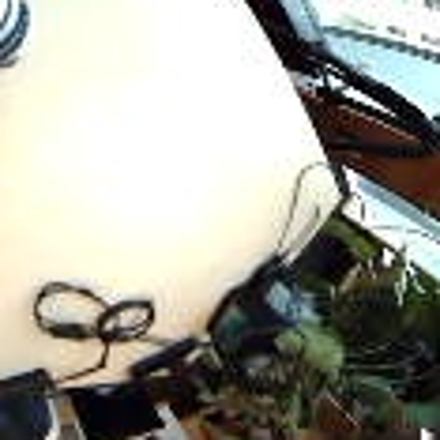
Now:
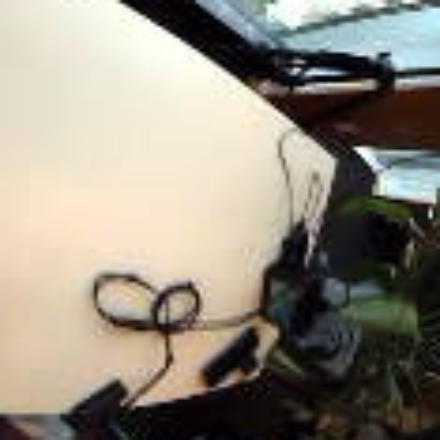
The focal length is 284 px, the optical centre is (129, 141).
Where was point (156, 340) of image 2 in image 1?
[94, 345]
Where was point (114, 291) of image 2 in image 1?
[63, 299]
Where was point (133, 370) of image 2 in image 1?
[63, 363]
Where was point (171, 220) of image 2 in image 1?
[153, 238]
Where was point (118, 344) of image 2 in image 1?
[54, 343]
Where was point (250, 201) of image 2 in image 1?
[243, 227]
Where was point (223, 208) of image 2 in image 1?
[214, 232]
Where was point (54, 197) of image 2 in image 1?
[12, 198]
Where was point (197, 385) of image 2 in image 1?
[123, 375]
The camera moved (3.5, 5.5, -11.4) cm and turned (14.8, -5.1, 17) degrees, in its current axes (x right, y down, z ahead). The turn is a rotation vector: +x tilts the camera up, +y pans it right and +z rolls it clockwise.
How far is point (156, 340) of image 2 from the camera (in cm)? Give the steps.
In image 1: (94, 345)
Lens distortion: too large to triangulate
Depth ≈ 37.2 cm
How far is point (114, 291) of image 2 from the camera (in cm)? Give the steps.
In image 1: (63, 299)
Lens distortion: too large to triangulate
Depth ≈ 34.6 cm
